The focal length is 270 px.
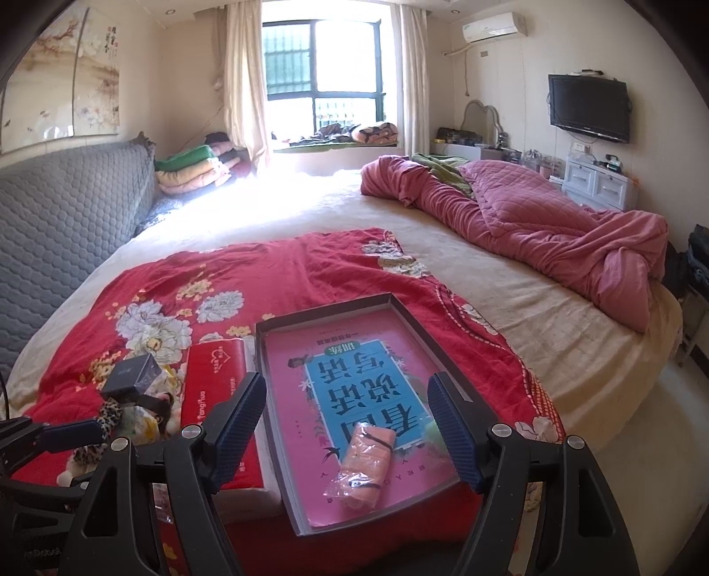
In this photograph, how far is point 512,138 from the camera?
6.648ft

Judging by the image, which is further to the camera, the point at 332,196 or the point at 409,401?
the point at 332,196

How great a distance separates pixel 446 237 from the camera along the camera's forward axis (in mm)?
753

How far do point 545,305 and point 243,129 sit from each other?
2.73 metres

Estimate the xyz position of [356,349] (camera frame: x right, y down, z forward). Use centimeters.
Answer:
(0.9, 6.5, 37.9)

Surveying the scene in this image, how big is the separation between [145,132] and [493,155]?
322.4 centimetres

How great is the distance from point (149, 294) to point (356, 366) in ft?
1.78

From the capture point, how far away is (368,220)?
88.0 centimetres

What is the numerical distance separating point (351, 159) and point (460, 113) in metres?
1.54

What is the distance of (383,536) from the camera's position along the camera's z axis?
0.599 ft

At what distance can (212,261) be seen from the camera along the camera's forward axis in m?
0.63

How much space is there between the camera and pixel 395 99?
8.138 ft

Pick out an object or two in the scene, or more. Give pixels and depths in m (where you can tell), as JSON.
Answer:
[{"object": "tray", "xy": [326, 313], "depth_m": 0.423}, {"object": "green puff", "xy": [432, 430]}, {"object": "wrapped pink cloth", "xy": [366, 461], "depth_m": 0.223}]

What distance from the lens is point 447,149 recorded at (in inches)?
102.25

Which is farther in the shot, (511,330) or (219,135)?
(219,135)

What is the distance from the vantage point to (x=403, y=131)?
2.59 m

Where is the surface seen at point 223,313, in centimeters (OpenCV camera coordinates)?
(-23.4, 1.8, 47.4)

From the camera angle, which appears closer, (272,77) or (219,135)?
(219,135)
